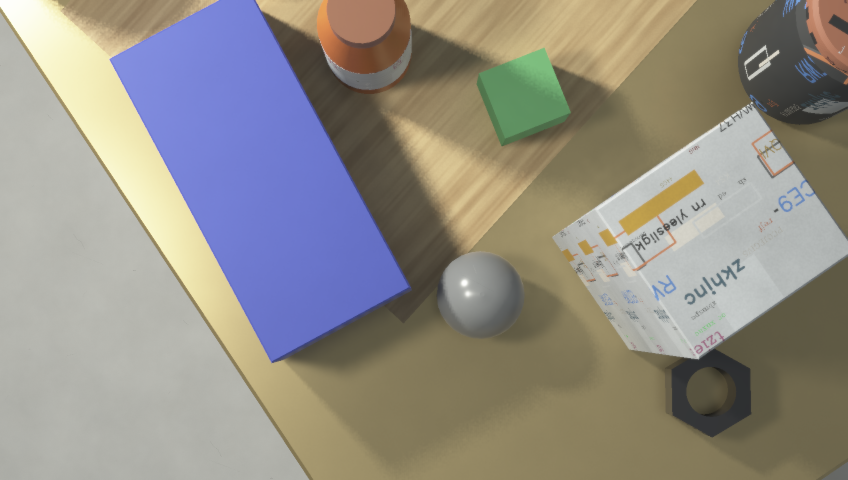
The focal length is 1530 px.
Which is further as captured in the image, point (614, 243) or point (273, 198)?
point (273, 198)

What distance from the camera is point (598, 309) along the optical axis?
2.518ft

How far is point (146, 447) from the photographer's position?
4.873 feet

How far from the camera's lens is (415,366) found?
76.6 cm

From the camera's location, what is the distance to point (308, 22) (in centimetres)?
77.5

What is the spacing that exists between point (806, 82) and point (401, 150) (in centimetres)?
20.5

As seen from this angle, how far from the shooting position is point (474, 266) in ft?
2.396

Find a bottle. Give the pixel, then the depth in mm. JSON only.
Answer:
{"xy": [366, 42], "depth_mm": 667}

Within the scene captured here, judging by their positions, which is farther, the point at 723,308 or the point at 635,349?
the point at 635,349

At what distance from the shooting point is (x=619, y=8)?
0.775 m

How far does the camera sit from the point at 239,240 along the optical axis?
0.710m

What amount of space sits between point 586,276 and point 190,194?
193 millimetres

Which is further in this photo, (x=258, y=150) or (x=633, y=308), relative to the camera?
(x=258, y=150)

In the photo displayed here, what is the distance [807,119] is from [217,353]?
0.855 metres

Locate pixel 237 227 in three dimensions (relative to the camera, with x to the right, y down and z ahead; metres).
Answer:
(-0.087, -0.006, 0.711)

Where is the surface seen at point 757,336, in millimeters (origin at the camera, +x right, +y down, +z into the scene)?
(167, 48, 767)

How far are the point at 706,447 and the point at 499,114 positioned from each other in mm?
196

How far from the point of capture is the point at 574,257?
734 mm
